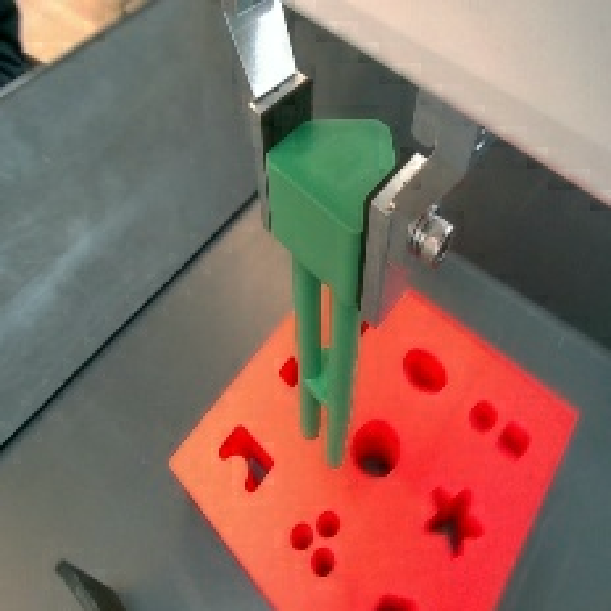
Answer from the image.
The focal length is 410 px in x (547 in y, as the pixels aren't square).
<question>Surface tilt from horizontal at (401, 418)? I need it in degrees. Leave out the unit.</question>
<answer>0</answer>
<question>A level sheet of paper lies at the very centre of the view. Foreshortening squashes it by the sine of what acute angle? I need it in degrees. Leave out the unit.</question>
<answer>49</answer>
